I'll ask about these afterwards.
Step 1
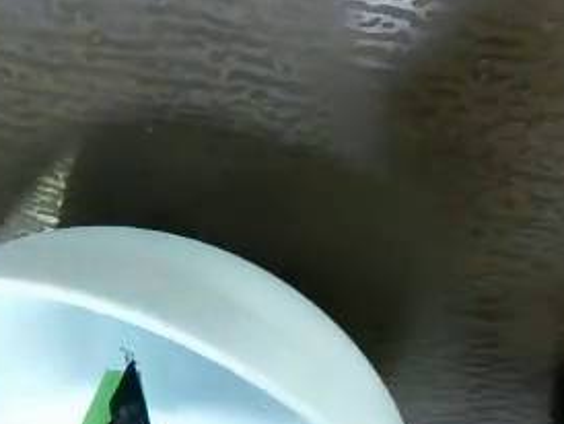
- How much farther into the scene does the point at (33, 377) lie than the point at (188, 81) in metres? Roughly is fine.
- 0.02 m
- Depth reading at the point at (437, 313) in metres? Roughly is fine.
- 0.15 m
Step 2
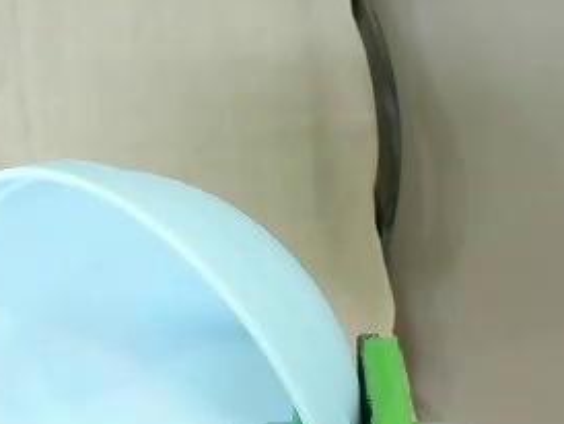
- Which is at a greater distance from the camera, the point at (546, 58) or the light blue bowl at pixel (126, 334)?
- the point at (546, 58)
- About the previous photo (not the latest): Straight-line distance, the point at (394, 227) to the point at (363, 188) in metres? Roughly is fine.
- 0.01 m
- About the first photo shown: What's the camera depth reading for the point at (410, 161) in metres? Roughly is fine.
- 0.13 m
